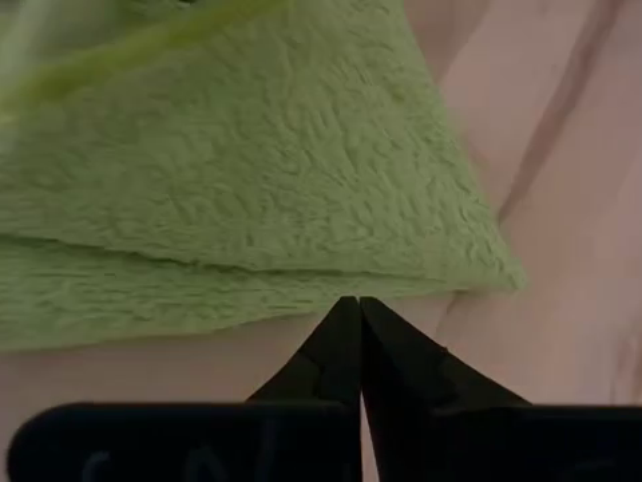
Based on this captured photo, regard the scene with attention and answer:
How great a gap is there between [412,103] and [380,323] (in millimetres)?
90

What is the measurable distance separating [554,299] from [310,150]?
0.111m

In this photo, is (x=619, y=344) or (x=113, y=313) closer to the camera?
(x=113, y=313)

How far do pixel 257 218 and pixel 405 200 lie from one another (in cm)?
4.9

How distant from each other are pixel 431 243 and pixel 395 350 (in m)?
0.073

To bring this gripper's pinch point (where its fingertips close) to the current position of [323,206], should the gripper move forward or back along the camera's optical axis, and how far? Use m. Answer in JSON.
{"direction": "forward", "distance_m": 0.021}

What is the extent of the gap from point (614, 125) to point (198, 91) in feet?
0.584

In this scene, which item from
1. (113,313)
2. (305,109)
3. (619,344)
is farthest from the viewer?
(619,344)

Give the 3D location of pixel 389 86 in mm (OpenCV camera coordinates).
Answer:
(23, -52, 145)

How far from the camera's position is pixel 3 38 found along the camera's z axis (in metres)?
0.115

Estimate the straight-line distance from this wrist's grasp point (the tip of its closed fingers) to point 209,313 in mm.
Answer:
42

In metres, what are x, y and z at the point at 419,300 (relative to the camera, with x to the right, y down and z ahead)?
(0.034, 0.020, 0.148)

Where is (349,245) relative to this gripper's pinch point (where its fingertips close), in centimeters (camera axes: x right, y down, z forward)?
(-0.2, -1.9, 2.1)

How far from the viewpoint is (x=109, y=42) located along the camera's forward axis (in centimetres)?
11.6

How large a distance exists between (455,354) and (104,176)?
122mm

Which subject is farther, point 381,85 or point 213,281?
point 381,85

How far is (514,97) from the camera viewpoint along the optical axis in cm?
17.4

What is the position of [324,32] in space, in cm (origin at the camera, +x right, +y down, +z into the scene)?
(0.1, -6.6, 13.7)

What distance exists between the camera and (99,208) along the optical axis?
0.109m

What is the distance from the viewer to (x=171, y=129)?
11.8 cm

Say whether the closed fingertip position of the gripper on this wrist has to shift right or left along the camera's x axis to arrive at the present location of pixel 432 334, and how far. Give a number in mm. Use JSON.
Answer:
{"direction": "right", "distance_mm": 28}

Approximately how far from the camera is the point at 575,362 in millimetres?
165

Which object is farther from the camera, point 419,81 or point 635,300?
point 635,300

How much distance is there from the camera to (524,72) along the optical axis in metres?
0.178

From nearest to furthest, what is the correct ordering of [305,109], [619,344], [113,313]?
[113,313], [305,109], [619,344]

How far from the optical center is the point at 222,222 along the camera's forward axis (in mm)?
120

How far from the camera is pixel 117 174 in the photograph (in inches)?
4.39
